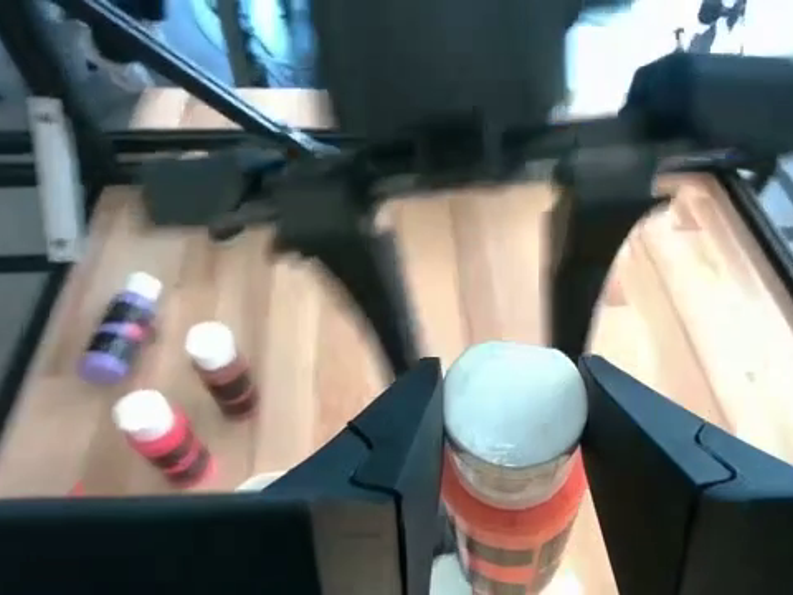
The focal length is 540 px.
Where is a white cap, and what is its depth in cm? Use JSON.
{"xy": [210, 337], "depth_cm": 36.6}
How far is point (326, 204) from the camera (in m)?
0.150
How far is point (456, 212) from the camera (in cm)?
60.7
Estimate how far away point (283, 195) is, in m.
0.150
